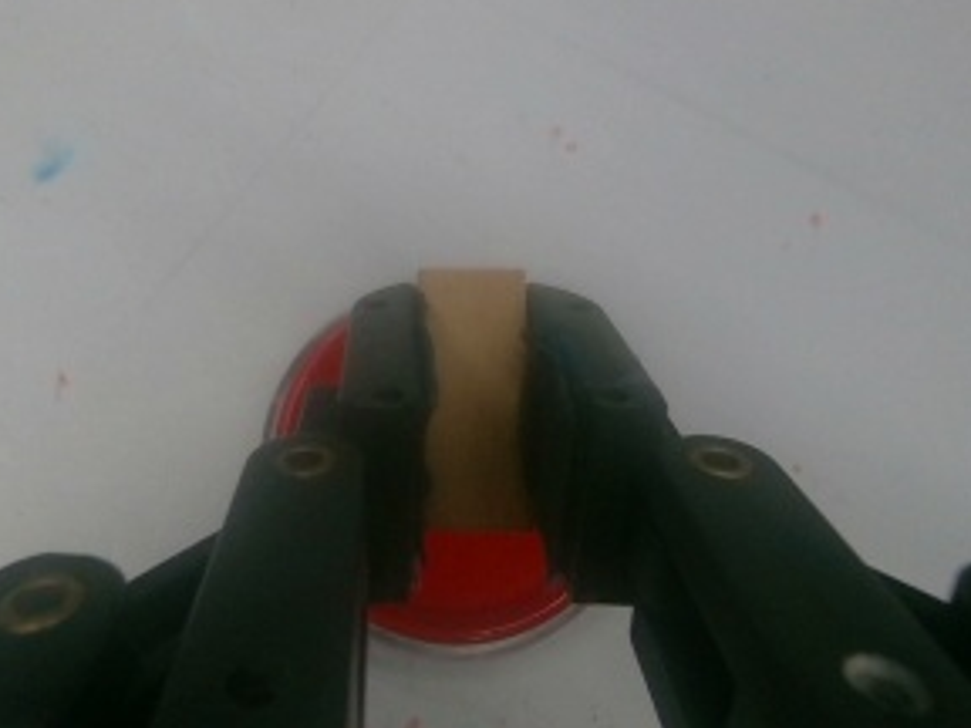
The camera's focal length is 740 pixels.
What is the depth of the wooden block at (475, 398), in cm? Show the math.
Real span ≈ 3.3 cm
Endpoints: (471, 269), (479, 525)
Span in the image = sqrt((479 - 471)^2 + (525 - 269)^2) = 256 px
Distance from the camera = focal length * real span / span in the image = 740 * 3.3 / 256 = 9.5 cm
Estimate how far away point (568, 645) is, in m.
0.156
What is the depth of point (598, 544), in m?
0.078
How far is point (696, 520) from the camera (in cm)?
6.4
